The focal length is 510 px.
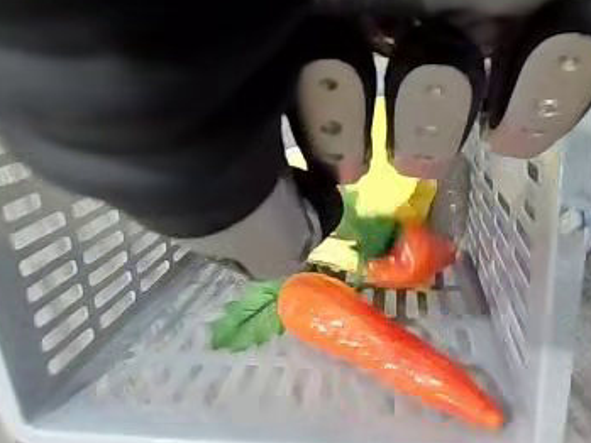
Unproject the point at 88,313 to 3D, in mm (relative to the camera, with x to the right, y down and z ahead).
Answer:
(-122, 54, 314)

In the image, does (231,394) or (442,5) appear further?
(231,394)

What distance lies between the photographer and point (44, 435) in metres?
0.265

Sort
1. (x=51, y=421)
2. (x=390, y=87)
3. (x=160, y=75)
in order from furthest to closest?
(x=51, y=421), (x=390, y=87), (x=160, y=75)

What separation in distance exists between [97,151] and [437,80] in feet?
0.167

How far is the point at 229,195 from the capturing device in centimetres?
8.2

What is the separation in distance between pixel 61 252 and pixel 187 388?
0.356 ft

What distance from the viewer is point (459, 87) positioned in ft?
0.258

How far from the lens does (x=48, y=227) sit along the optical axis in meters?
0.299

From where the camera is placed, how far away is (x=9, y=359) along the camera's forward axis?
0.914 feet

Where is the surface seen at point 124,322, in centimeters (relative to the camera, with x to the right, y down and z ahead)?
(-10.5, 6.2, 32.6)

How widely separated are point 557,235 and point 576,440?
47.4 cm

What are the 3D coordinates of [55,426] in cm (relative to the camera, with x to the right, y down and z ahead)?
(-12.0, 10.3, 26.8)

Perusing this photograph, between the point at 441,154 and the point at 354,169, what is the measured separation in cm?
1.8

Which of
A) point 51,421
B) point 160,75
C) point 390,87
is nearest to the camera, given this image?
point 160,75

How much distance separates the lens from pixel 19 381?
0.912ft

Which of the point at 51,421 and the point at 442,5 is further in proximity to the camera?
the point at 51,421

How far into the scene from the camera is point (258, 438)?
0.264 metres

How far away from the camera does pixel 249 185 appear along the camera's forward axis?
8.3 centimetres

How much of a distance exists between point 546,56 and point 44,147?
0.240 feet

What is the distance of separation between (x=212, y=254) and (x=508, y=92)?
61 millimetres

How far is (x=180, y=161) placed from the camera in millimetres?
72

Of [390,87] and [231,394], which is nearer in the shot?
[390,87]
